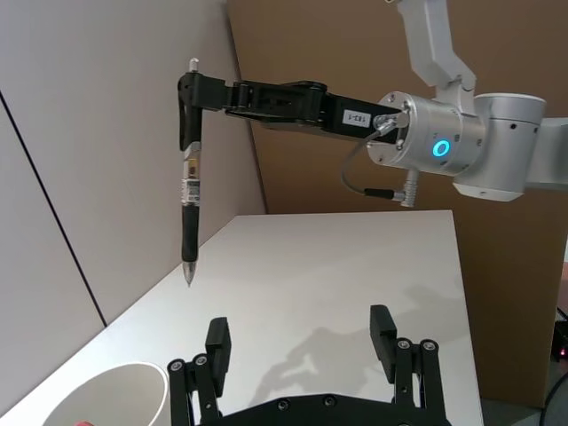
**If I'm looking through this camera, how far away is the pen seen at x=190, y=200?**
It's about 24.3 centimeters away.

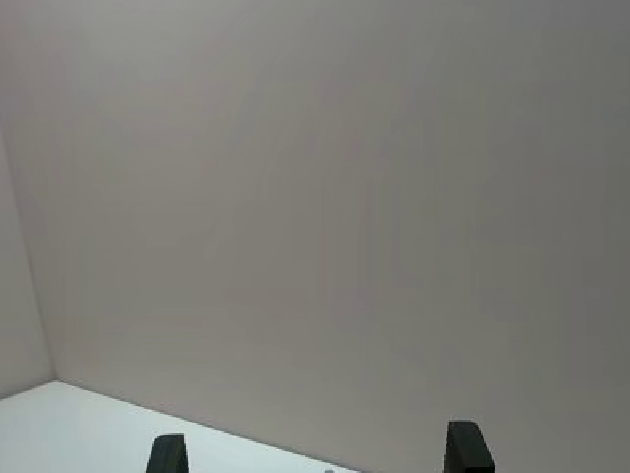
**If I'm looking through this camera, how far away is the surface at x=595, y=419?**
It's about 44.8 centimeters away.

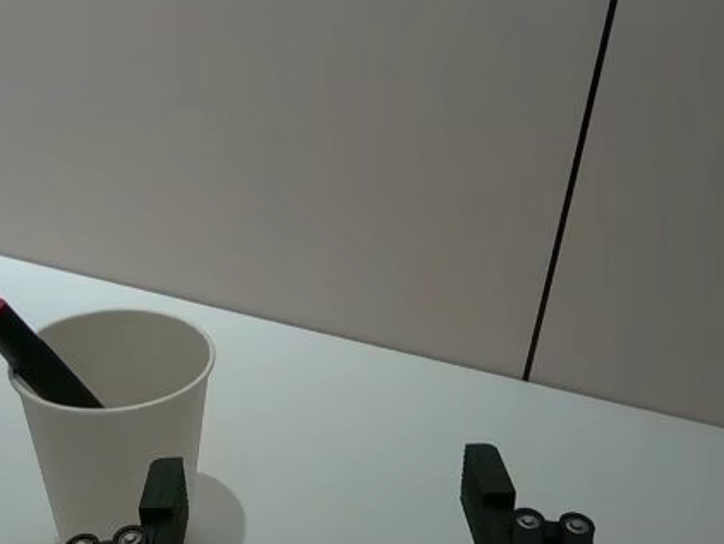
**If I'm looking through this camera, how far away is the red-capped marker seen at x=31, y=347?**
It's about 27.5 centimeters away.

